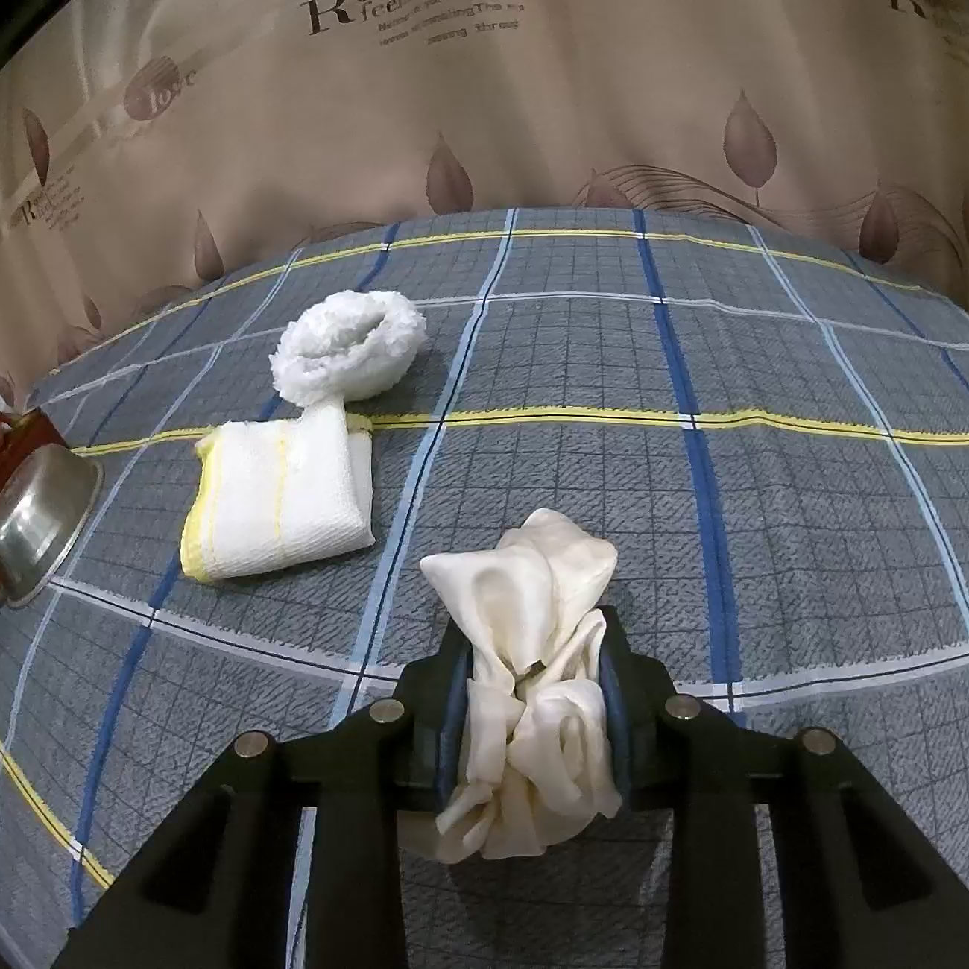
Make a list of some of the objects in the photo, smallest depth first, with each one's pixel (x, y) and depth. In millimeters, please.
- folded white towel: [276, 495], 140 mm
- folded white towel: [349, 345], 165 mm

